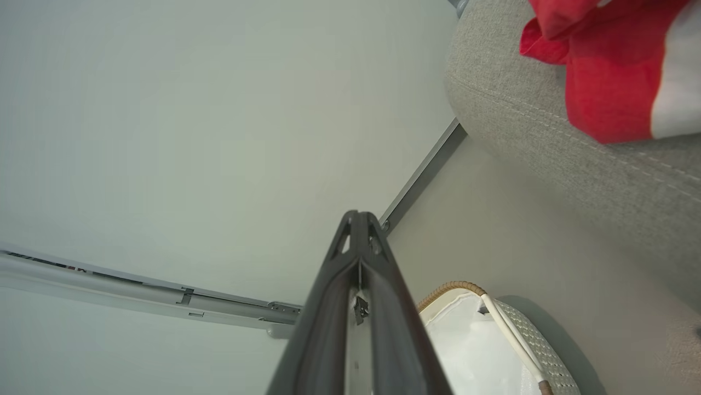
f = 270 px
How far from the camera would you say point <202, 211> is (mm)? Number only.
663
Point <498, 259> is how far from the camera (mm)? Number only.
517
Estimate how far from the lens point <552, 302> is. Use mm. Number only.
415
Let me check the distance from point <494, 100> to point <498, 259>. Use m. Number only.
0.378
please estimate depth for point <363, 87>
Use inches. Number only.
22.8
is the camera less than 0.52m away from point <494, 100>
yes
